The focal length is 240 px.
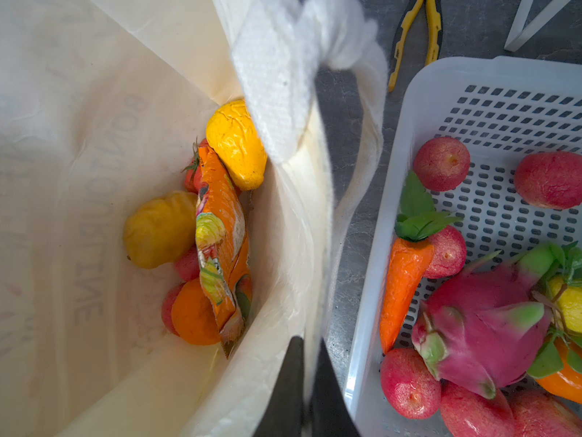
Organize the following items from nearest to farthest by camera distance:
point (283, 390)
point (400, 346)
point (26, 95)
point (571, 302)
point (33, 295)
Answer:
point (283, 390) < point (26, 95) < point (33, 295) < point (571, 302) < point (400, 346)

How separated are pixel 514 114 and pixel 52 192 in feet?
1.285

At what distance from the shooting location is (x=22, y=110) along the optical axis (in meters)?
0.164

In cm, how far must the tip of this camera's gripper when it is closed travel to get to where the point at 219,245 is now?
11.3

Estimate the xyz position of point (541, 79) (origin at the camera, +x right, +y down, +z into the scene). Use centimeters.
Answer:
(19.6, -10.2, 17.6)

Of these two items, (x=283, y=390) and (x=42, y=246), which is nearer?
(x=283, y=390)

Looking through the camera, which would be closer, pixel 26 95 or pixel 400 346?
pixel 26 95

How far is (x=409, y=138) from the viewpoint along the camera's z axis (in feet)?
0.644

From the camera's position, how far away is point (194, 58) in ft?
0.653

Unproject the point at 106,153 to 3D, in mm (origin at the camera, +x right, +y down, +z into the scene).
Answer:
(-153, -51, 212)

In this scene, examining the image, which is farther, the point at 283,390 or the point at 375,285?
the point at 375,285

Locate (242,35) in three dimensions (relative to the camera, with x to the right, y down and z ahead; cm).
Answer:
(-1.4, -5.0, 7.0)

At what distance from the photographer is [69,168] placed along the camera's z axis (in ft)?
0.653

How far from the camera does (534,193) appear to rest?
0.226m

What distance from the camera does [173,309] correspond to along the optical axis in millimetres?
246

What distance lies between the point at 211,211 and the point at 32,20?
5.64 inches

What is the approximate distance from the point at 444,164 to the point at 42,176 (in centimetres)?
33.7

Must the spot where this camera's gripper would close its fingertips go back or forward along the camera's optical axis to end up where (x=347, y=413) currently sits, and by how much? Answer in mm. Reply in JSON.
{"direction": "back", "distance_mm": 36}

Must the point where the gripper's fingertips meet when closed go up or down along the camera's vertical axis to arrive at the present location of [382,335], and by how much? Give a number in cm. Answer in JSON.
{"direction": "down", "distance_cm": 7.5}

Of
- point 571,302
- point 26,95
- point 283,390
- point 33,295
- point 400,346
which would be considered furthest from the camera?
point 400,346

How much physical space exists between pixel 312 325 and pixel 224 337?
137mm

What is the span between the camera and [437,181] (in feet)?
0.801

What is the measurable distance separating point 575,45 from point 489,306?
306 mm

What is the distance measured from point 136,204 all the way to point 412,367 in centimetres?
30.5

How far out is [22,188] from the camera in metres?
0.179

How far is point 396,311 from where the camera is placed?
0.247m

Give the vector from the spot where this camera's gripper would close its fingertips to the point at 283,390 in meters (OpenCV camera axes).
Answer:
(-0.006, -0.004, -0.028)
